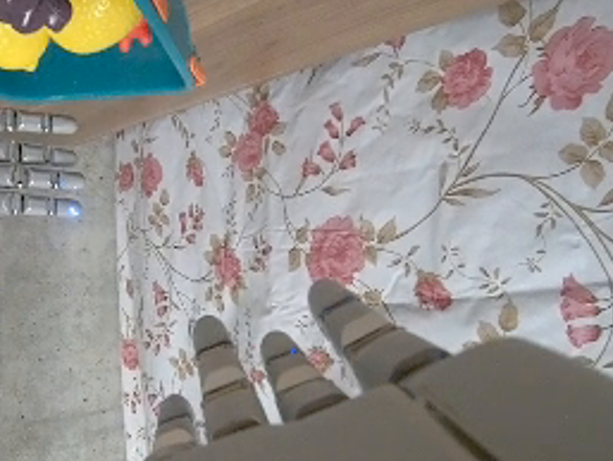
[request] Tell me how far into the scene point column 234, row 89 sits, measured from the camera. Report lengths in inches.
[reply] 28.8 inches
[request] Find the depth of point column 44, row 330. Report lengths in inches.
[reply] 36.9 inches
[request] What's the z-distance of point column 332, row 185 from the camera, in inches?
[reply] 26.9 inches
[request] please estimate depth for point column 583, row 287
Report lengths in inches.
[reply] 20.9 inches
[request] Which has the larger depth value, point column 327, row 63 or point column 75, row 314?
[reply] point column 75, row 314
[request] Looking at this photo, what's the depth of point column 244, row 173, in inches?
[reply] 30.5 inches
